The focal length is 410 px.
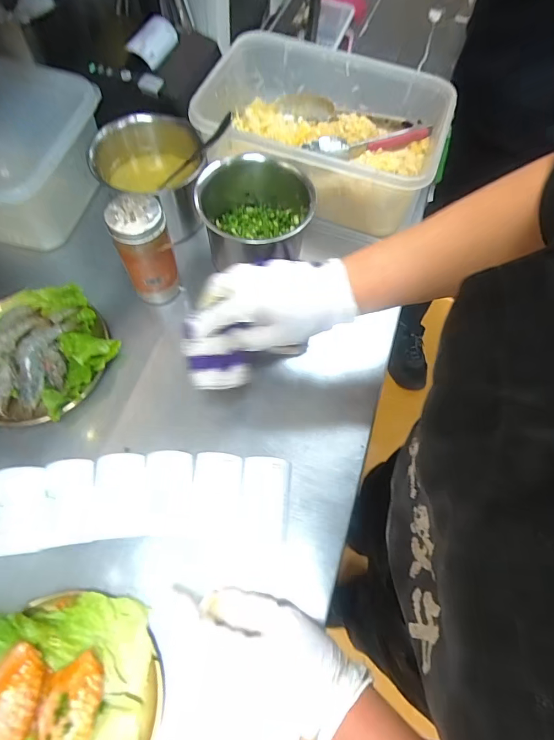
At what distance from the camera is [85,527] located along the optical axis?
1.272ft

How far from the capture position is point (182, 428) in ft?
1.453

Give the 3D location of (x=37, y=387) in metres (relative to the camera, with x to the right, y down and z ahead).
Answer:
(-0.257, 0.019, 0.437)

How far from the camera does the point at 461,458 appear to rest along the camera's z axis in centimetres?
17.7

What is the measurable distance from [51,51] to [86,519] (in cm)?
80.7

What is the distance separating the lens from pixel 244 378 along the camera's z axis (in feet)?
1.303

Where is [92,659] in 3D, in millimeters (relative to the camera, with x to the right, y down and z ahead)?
(-153, 240, 339)

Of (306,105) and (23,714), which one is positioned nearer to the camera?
(23,714)

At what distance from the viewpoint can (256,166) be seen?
0.507 metres

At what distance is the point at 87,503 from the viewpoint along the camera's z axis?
40.0 centimetres

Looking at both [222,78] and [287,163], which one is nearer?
[287,163]

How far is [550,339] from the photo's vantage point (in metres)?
0.164

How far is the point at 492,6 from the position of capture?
61.6cm

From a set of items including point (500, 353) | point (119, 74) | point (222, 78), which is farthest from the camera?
point (222, 78)

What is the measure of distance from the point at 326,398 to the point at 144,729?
337 millimetres

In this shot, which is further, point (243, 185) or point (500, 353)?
point (243, 185)

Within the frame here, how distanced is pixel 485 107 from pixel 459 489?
34.69 inches

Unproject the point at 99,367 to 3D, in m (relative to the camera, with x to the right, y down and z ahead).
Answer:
(-0.195, -0.003, 0.449)

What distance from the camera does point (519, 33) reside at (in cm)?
65.3

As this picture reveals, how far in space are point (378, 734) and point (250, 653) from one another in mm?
121

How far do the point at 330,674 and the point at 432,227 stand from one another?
0.359 meters

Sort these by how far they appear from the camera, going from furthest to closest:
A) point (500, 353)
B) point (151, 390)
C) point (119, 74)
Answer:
point (119, 74)
point (151, 390)
point (500, 353)

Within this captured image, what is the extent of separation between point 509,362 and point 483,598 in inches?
3.71
